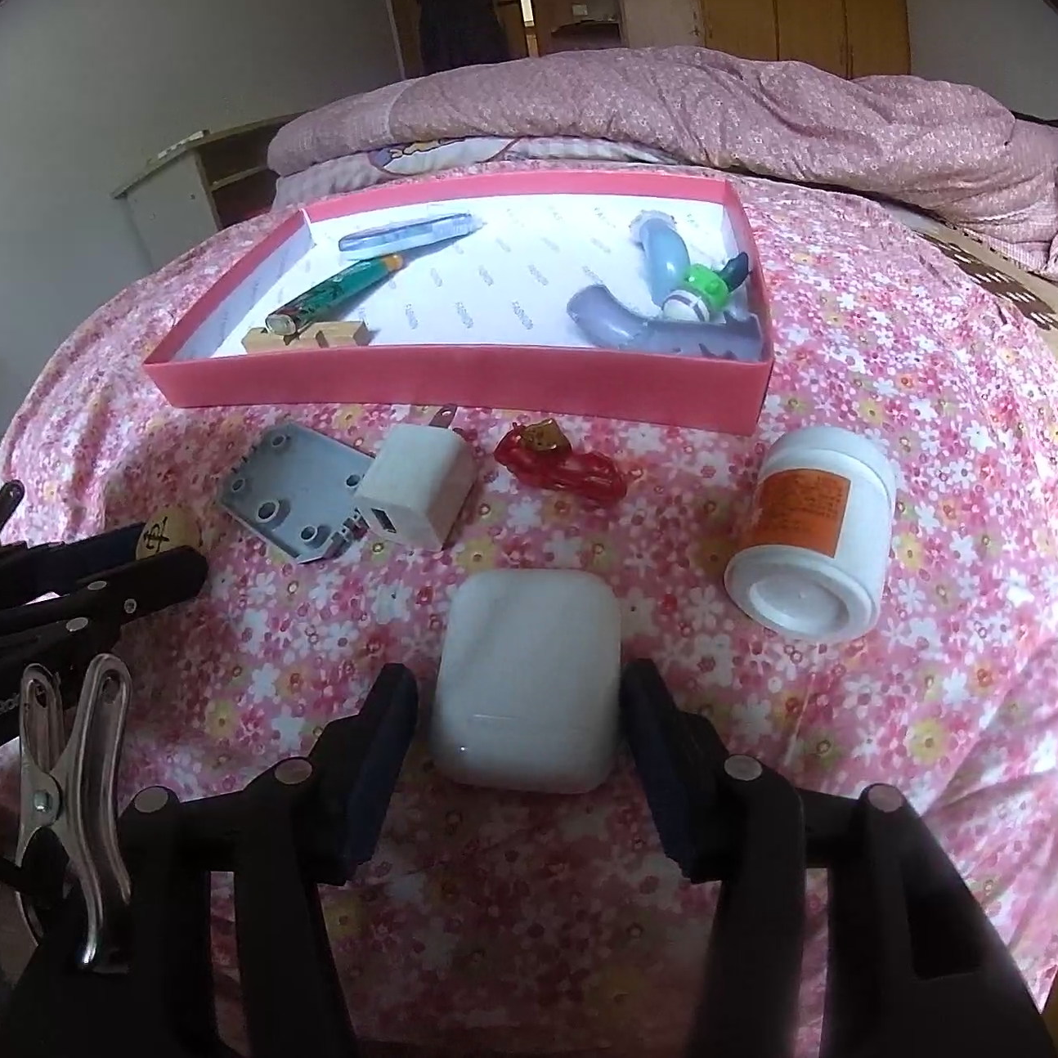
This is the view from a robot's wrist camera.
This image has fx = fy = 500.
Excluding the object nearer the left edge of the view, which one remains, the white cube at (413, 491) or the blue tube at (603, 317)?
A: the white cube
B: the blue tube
B

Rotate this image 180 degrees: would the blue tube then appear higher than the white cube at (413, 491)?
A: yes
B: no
B

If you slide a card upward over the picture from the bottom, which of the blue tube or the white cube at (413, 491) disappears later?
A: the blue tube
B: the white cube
A

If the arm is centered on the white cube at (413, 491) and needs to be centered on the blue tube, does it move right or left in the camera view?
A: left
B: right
B

